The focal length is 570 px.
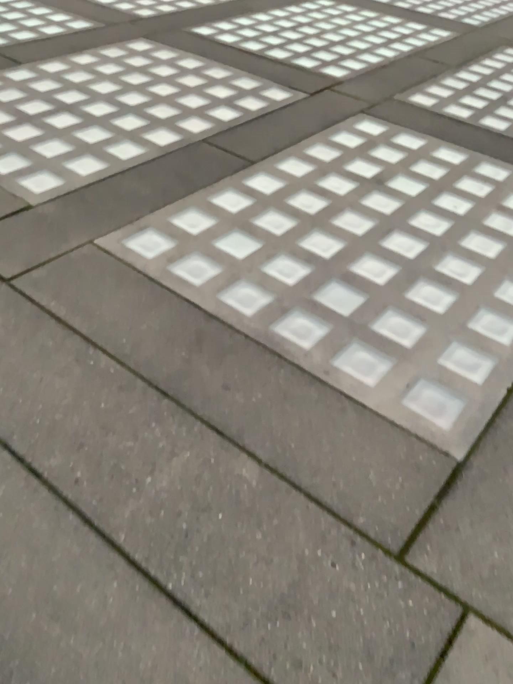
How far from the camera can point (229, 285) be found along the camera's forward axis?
2.32m

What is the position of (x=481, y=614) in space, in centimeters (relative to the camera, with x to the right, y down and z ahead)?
(54, 68, 139)

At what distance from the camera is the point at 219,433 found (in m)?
1.75

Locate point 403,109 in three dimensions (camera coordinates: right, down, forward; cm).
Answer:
(103, -157, 401)

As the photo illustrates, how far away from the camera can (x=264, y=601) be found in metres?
1.37

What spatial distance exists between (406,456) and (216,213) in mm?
1526

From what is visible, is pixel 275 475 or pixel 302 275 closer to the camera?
pixel 275 475

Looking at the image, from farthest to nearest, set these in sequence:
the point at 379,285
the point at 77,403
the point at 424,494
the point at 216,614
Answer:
the point at 379,285, the point at 77,403, the point at 424,494, the point at 216,614

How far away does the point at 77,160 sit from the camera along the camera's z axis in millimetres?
3045

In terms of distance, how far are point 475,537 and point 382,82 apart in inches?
150

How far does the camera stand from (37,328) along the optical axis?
2.02 m

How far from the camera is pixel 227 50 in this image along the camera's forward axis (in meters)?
4.67

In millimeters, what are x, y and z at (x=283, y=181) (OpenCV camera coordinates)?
(147, -811, 3043)

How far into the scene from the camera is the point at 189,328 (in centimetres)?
209

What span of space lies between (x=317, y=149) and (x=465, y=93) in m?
1.71

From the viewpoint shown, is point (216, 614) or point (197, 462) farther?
point (197, 462)

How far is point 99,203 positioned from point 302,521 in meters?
1.84

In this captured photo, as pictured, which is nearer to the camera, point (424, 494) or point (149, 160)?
point (424, 494)

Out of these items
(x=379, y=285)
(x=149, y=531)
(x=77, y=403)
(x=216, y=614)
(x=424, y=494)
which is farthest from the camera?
(x=379, y=285)

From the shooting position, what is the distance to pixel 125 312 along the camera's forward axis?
213 cm

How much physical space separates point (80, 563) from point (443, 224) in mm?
2242

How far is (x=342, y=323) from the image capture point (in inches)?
86.1

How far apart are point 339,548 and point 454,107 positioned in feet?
11.8
